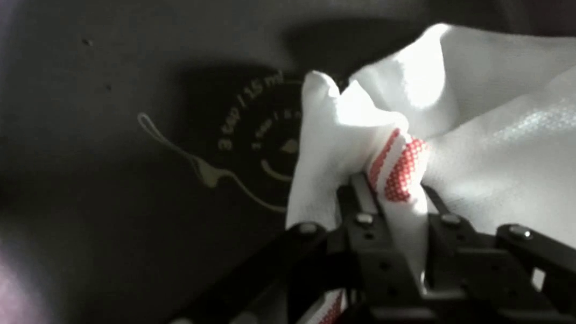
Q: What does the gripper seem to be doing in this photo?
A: It seems to be gripping a piece of fabric over a dark surface, perhaps to move it or wipe with it.
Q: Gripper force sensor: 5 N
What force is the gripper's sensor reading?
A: 5 N
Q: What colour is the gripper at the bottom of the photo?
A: The gripper is black.
Q: Quick sanity check: the cloth at <530, 136> more than 16in out from the camera? Return a boolean.
A: false
Q: how far apart pixel <68, 112> and the cloth at <530, 136>
A: 7.7in
Q: So how far away from us is pixel <68, 112> in this picture?
A: 6.4in
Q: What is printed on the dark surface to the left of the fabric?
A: It has a thin, pale line drawing and curved lettering that includes "15 ml".
